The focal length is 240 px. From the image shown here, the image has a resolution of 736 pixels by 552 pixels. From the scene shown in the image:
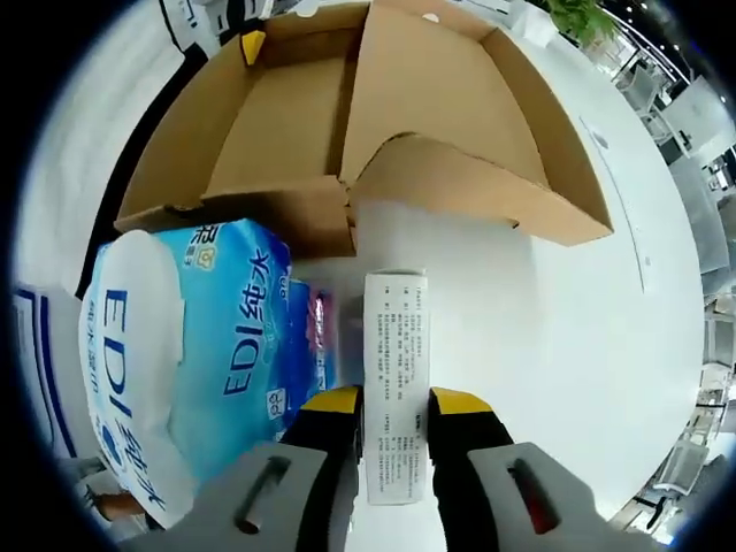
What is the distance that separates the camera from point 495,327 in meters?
0.163

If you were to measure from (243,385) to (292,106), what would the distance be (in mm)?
257

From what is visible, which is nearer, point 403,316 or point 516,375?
point 403,316

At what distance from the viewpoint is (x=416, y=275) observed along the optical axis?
0.105 meters

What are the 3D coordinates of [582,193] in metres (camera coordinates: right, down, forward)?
(0.139, -0.061, 0.120)

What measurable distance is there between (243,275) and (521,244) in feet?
0.638

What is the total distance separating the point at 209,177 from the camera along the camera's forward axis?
0.166 metres

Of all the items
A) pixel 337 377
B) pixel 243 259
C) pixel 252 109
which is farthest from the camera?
pixel 252 109

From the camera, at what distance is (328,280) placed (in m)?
0.162

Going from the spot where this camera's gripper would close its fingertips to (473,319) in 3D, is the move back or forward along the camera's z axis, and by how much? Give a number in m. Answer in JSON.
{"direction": "forward", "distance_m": 0.035}

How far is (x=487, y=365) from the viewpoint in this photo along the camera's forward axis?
0.157 metres

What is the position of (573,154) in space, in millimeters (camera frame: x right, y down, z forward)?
(139, -93, 120)

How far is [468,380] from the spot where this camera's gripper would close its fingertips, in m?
0.057

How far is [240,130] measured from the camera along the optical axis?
0.183m

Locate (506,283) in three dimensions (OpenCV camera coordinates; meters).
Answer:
(0.093, 0.002, 0.170)

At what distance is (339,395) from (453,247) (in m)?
0.127

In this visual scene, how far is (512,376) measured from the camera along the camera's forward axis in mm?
156

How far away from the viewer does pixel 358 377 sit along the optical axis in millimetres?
151

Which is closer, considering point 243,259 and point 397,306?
point 243,259

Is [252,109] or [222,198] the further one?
[252,109]

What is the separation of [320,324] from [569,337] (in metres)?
0.206

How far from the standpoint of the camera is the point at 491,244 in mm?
175

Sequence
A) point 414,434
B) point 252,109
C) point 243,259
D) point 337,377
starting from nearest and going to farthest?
point 243,259 < point 414,434 < point 337,377 < point 252,109

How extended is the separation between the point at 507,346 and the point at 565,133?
0.570 ft

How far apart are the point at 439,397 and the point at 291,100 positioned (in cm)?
29.2

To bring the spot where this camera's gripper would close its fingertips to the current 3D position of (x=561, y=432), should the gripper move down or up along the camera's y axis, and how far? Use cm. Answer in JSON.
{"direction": "down", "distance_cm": 8.7}

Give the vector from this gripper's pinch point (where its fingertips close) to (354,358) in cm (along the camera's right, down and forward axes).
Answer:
(-3.1, -0.5, 2.6)
